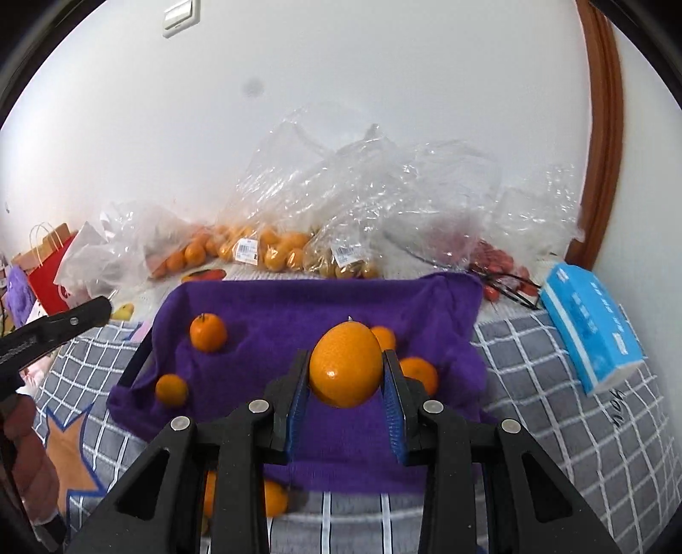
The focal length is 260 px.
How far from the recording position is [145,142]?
0.358m

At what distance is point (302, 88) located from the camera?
31.6 cm

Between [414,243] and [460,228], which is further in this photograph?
[414,243]

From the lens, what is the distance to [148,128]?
13.40 inches

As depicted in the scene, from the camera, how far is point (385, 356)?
0.109 metres

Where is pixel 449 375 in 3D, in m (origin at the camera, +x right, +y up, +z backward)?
(0.085, -0.070, -0.198)

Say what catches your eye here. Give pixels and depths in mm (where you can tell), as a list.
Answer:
- grey checked blanket [554, 384]: 187 mm
- purple towel [299, 307]: 305 mm
- large orange [346, 365]: 99 mm
- stem [202, 317]: 247 mm
- red paper bag [51, 273]
- blue tissue pack [590, 324]

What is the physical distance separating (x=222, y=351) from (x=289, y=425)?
0.728 ft

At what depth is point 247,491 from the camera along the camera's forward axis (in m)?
0.043

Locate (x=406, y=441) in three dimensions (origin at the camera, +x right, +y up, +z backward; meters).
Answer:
(0.017, -0.043, -0.065)

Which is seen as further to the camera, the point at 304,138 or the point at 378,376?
the point at 304,138

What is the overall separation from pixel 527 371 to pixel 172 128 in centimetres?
66.1

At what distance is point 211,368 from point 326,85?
41.9cm

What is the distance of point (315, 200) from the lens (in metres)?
0.370

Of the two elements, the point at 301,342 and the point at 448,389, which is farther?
the point at 301,342

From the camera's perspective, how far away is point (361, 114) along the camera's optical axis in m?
0.341

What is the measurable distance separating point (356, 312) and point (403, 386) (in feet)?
0.680

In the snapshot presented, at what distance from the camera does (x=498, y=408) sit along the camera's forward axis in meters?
0.184
